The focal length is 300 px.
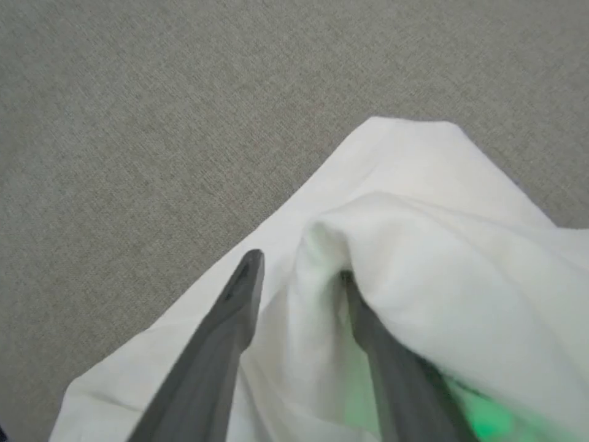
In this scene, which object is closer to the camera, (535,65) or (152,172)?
(152,172)

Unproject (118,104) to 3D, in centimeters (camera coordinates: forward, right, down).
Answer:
(15.0, -8.7, -5.8)

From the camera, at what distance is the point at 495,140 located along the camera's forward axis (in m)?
0.154

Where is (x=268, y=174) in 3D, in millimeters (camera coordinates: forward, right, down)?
(142, -12, -22)

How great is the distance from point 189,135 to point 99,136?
43 mm

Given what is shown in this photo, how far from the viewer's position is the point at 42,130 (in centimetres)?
14.9

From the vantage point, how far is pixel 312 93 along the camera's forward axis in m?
0.154

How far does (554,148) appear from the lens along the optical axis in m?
0.156

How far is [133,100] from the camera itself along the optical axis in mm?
151

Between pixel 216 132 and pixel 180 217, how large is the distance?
45 millimetres

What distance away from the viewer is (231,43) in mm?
160

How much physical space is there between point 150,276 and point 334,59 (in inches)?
5.54

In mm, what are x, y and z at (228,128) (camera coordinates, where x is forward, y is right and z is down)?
(148, -32, -45)

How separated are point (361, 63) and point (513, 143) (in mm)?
91

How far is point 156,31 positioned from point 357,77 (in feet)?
0.361

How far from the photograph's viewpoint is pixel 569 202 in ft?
0.484

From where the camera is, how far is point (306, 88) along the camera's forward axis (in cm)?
15.5

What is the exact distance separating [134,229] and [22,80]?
0.107m

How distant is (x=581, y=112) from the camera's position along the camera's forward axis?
0.540 ft
